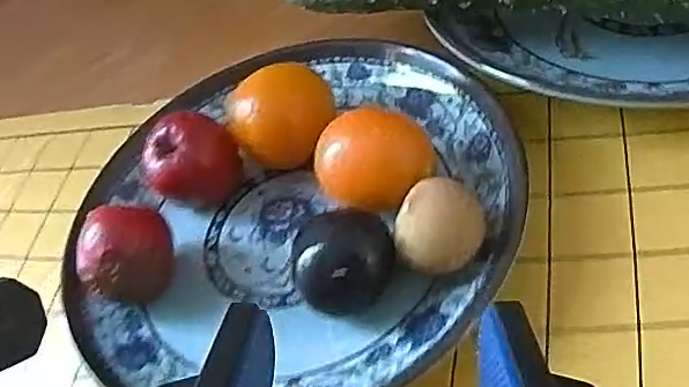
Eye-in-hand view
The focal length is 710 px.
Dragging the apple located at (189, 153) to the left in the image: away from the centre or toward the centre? Away from the centre.
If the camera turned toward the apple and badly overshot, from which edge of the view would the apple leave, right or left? Right.
